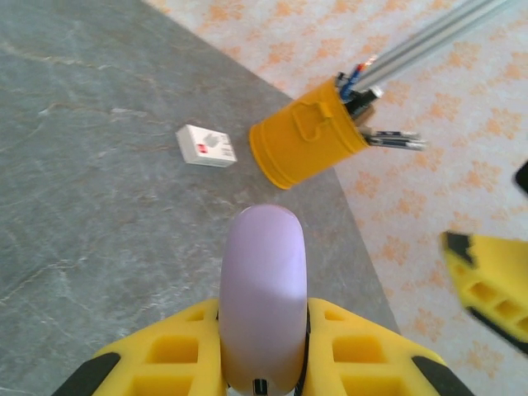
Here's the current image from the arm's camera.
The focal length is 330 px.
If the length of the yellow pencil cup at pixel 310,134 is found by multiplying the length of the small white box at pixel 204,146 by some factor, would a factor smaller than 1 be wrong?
Yes.
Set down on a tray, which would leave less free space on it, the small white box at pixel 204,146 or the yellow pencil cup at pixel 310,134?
The yellow pencil cup.
